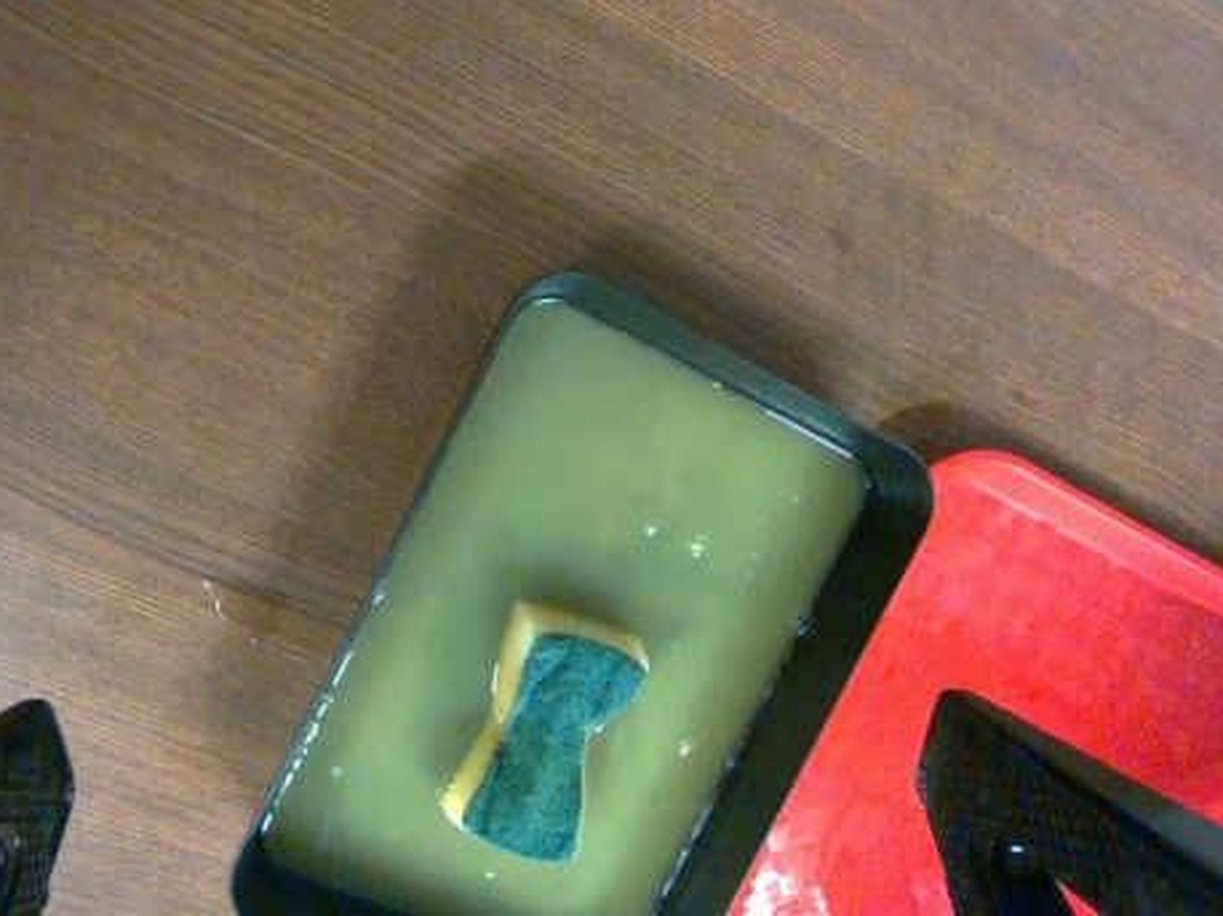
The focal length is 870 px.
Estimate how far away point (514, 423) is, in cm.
34.3
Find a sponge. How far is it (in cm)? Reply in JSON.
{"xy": [551, 738], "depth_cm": 33.6}
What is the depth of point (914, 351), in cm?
37.2
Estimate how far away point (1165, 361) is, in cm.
39.3
